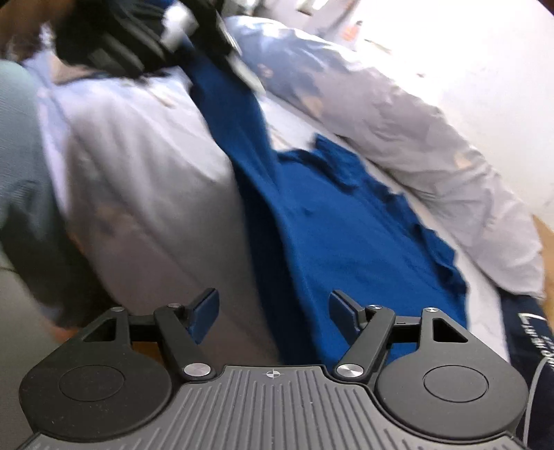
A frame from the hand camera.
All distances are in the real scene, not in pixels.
Find the distance between the point at column 462, row 311 and the point at column 214, row 261. Roughly is fine. Answer in a sentence. That's roughly 434mm.
I'd like the distance from the camera to the point at column 281, row 69. Roughly is fine. Tell me briefly. Depth: 805mm.
How far off is the point at column 157, row 26 from whoever took this picture? Roughly is fine. Answer in a sentence. The camera is 116mm from the point at column 157, row 26.
How far does the camera sit from the point at column 381, row 25? Roughly is fine. Tell me briefly. Somewhere near 1113mm.
So how far is the point at column 425, row 41 from the point at column 381, row 25? Roughly is fine. Tell me briefly. Just about 287mm.
From where this photo was taken, how far away is the point at column 410, row 51? Roughly is fine. Tell me briefly. Around 1096mm.
does the point at column 425, row 41 sit closer to the lens than the point at column 462, row 311 does
Reply YES or NO. NO
Range to the point at column 214, row 261? Roughly is fine. Tell me briefly. 242mm from the camera.
